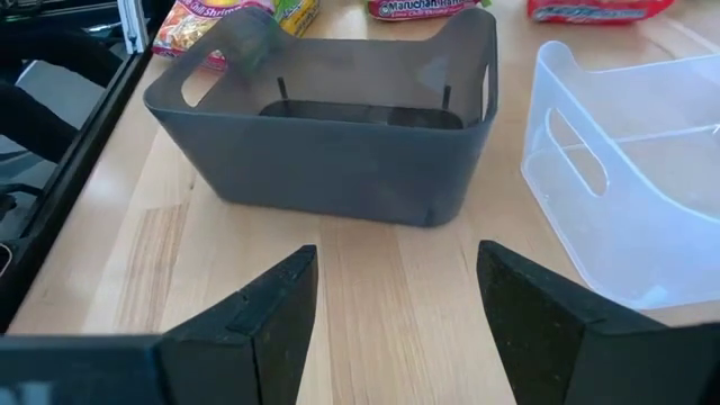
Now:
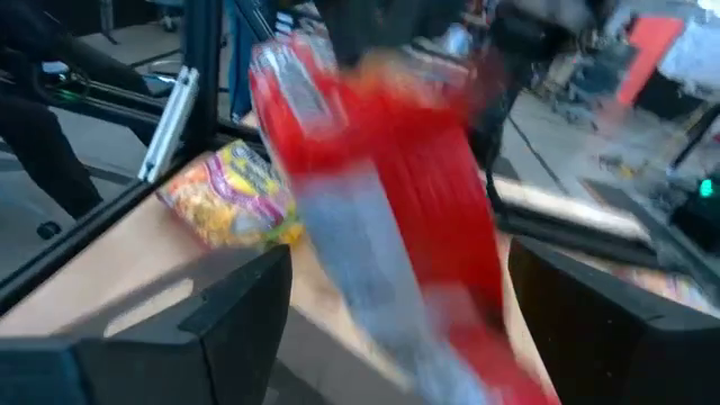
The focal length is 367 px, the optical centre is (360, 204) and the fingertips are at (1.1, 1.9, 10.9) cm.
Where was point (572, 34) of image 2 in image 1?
out of view
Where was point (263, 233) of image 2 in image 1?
[263, 29]
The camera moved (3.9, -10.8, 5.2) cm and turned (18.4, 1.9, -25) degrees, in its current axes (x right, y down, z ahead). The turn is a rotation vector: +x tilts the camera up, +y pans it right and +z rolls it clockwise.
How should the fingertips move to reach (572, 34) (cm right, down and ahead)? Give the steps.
Match in image 1: out of view, so can't triangulate
Depth by eye ≈ 19.2 cm
Right of the camera ≈ 11.2 cm
Down from the camera ≈ -9.0 cm
Offset = (right, down, depth) − fingertips = (11.2, -9.0, 19.2) − (1.1, 1.9, 10.9) = (10.1, -10.9, 8.3) cm
Between the fingers? no
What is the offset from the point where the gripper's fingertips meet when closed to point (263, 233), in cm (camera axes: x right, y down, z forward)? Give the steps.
Match in image 1: (263, 29)
Lens distortion: small
Corrected for the turn = (263, 29) rotated by (-18.4, -1.9, 25) degrees = (312, 131)
Shift in y = 131 − 233 = -102 px
Pixels from centre = 131 − 204 = -73 px
Depth = (focal length × move down − pixels from centre × move ahead) / shift = (367 × (-10.8) − (-73) × 5.2) / (-102) = (-3963.6 − (-379.6)) / (-102) = -3584 / (-102) = 35.1 cm
Right of the camera = (x − centre x) × depth / focal length = (263 − 360) × 35.1 / 367 = -9.3 cm
Down from the camera = (y − centre y) × depth / focal length = (233 − 204) × 35.1 / 367 = 2.8 cm
Offset = (right, down, depth) − fingertips = (-9.3, 2.8, 35.1) − (1.1, 1.9, 10.9) = (-10.4, 0.9, 24.2) cm
Between the fingers? no
